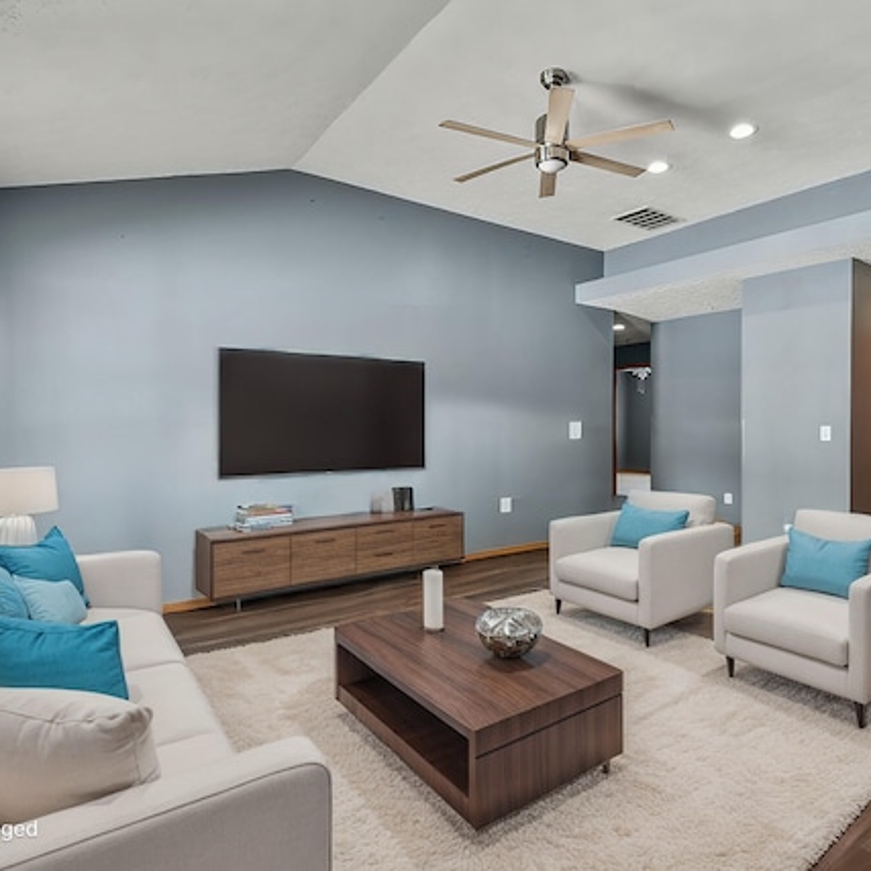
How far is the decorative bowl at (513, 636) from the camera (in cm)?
234.4
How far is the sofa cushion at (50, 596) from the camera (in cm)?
219.8
